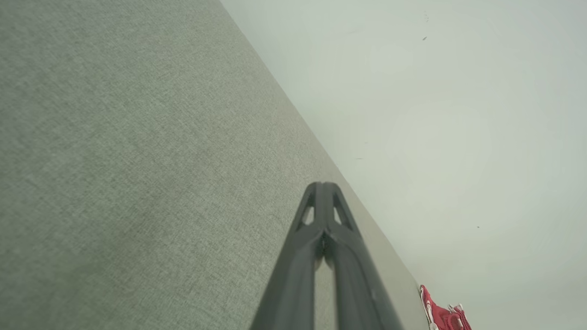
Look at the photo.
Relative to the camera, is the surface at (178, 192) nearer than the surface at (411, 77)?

Yes.

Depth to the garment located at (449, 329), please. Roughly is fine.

~53 cm.

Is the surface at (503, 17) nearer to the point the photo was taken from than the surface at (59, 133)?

No.

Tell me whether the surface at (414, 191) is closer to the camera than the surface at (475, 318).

Yes.

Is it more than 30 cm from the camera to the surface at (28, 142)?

No.

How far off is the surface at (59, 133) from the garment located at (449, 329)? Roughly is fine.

~72 cm.

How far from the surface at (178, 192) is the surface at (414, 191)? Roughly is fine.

~68 cm.

